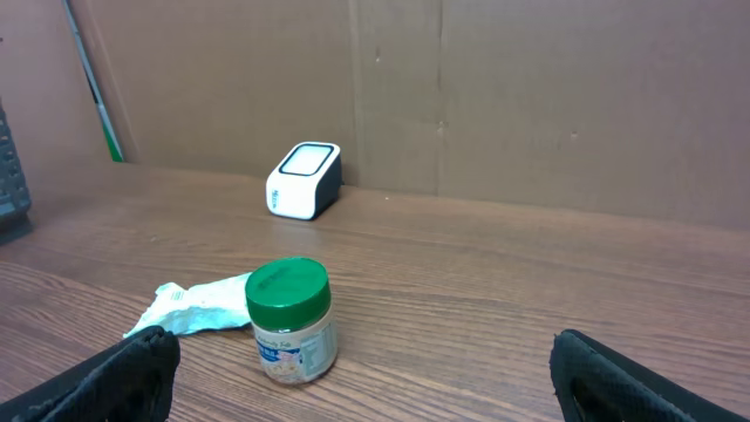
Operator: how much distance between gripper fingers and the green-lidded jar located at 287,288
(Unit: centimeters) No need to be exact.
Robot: Close to 21 cm.
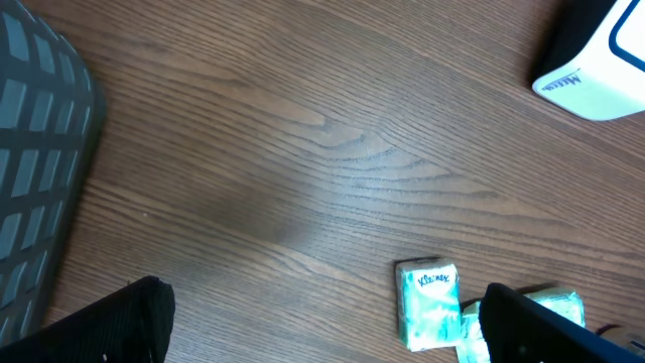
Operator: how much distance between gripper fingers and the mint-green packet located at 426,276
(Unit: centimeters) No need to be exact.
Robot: Close to 22 cm.
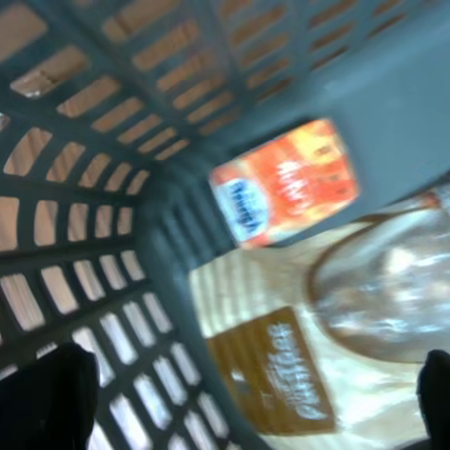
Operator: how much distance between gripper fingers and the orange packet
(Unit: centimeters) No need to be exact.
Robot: Close to 16 cm.
